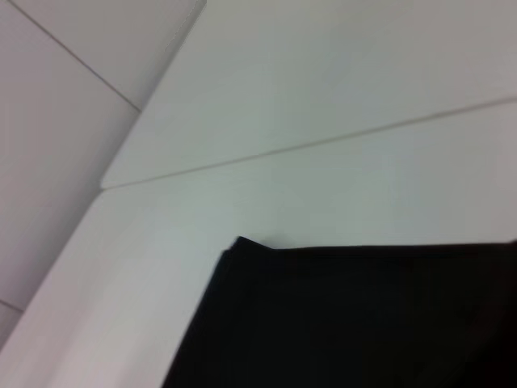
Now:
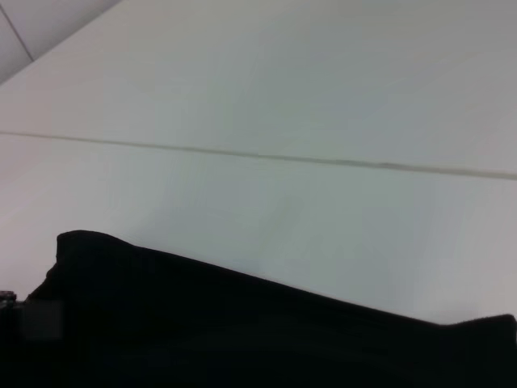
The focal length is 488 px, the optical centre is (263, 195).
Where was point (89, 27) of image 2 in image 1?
[170, 65]
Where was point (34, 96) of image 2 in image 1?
[151, 143]
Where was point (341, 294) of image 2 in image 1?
[416, 239]
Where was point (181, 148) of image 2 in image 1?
[269, 152]
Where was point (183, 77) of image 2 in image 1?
[254, 86]
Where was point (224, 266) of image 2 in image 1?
[324, 241]
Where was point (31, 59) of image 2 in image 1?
[138, 110]
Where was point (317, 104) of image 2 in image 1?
[367, 75]
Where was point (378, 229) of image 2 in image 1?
[436, 176]
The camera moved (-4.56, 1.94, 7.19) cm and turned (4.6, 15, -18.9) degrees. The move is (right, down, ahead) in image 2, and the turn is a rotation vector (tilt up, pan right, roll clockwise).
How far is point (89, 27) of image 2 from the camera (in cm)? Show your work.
Same point in image 1: (170, 65)
Lens distortion: small
With the camera's turn undone = (170, 65) rotated by (-4.6, -15, 18.9) degrees = (79, 52)
Parallax in y = 52 - 27 = 25 px
Pixels from centre = 52 - 195 = -143 px
Depth = (focal length * move down - pixels from centre * move ahead) / parallax = (488 * 1.94 - (-143) * 7.19) / 25 = (946.72 - (-1028.17)) / 25 = 1974.89 / 25 = 79.0 cm
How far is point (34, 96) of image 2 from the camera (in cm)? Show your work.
Same point in image 1: (151, 143)
Lens distortion: small
With the camera's turn undone = (151, 143) rotated by (-4.6, -15, 18.9) degrees = (28, 120)
Parallax in y = 120 - 96 = 24 px
Pixels from centre = 120 - 195 = -75 px
Depth = (focal length * move down - pixels from centre * move ahead) / parallax = (488 * 1.94 - (-75) * 7.19) / 24 = (946.72 - (-539.25)) / 24 = 1485.97 / 24 = 61.9 cm
